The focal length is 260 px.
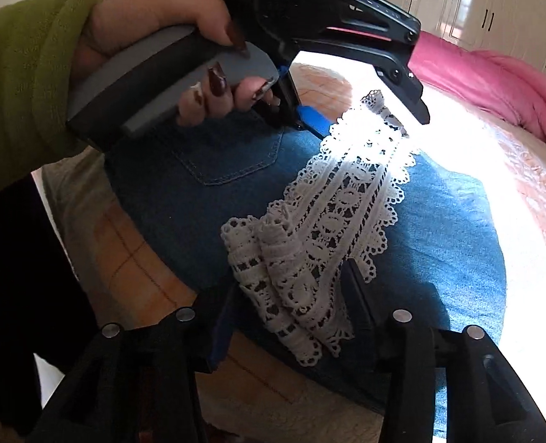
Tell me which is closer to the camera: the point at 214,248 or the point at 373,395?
the point at 373,395

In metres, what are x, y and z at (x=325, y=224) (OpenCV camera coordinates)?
(0.029, 0.002, 0.139)

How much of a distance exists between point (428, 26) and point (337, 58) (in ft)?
7.450

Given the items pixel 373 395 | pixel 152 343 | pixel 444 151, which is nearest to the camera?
pixel 152 343

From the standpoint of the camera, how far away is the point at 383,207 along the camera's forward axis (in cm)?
14.9

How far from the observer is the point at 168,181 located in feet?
0.537

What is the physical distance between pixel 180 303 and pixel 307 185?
102 mm

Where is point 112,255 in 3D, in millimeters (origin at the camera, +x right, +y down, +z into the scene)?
(-112, 26, 153)

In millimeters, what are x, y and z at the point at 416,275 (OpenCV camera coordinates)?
(85, 34, 135)

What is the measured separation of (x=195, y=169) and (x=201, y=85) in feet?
0.234

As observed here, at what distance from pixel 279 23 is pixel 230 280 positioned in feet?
0.449

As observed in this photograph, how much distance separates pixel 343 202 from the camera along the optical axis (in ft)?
0.483

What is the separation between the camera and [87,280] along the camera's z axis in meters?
0.145

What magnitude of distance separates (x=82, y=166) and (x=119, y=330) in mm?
196

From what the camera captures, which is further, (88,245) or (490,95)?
(490,95)

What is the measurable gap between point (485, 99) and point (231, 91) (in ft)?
3.110

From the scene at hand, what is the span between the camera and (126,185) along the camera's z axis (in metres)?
0.162

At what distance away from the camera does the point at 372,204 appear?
5.85 inches

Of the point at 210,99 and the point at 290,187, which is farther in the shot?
the point at 290,187

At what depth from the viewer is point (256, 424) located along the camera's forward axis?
0.319 ft

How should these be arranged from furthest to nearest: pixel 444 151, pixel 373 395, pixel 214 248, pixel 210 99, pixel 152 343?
pixel 444 151 → pixel 214 248 → pixel 210 99 → pixel 373 395 → pixel 152 343

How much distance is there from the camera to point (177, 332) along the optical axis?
7.3 centimetres

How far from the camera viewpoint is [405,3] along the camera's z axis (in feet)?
5.222
